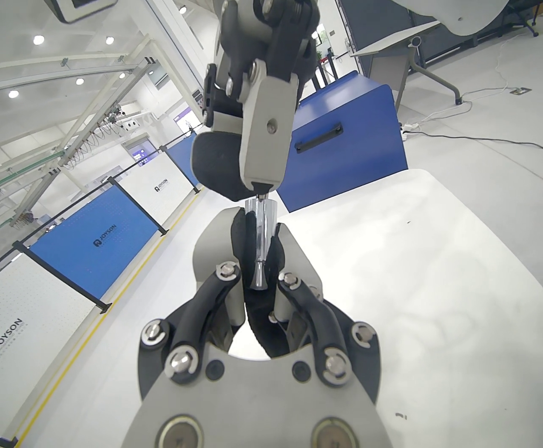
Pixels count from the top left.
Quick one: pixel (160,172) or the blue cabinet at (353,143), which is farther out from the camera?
pixel (160,172)
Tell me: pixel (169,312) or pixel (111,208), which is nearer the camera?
pixel (169,312)
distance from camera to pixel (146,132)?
approximately 593 centimeters
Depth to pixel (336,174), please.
approximately 67 centimeters
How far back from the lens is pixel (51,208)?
approximately 394 centimeters
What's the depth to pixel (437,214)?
approximately 40 centimeters
